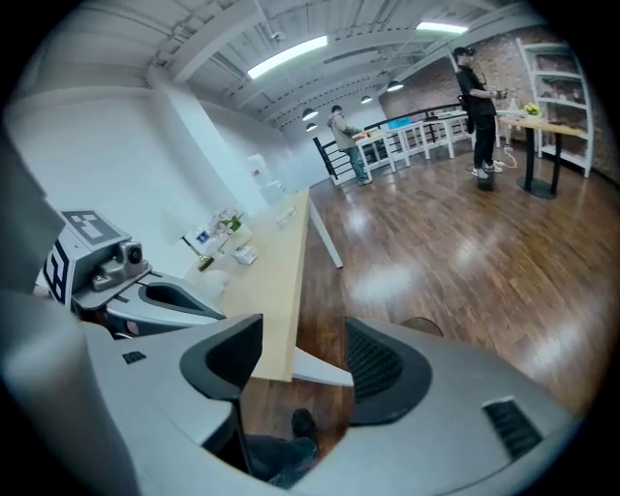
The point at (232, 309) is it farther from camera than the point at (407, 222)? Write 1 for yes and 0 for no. 0
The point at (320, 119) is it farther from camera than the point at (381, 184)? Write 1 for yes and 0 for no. 1
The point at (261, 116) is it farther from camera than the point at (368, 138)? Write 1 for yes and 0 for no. 1
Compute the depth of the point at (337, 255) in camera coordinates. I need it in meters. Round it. 1.3 meters
